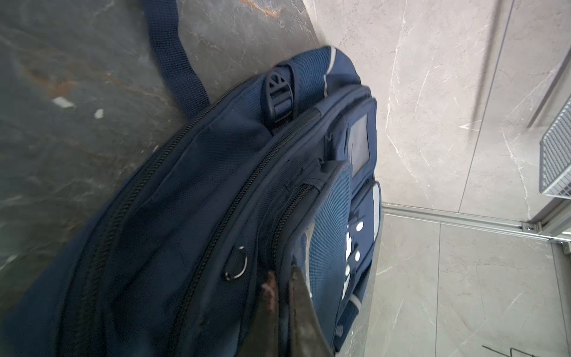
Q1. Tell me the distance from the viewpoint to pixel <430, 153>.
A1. 489mm.

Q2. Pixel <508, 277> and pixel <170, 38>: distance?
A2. Best guess: 940mm.

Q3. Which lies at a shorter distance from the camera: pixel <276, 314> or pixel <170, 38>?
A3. Pixel <276, 314> is in front.

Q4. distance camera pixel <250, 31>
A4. It's 202mm away.

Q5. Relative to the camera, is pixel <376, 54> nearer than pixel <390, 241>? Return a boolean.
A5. True

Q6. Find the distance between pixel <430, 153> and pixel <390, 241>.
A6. That's roughly 413mm.

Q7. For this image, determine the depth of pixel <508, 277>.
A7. Its depth is about 583mm.

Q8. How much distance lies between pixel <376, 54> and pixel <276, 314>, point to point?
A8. It comes to 388mm.

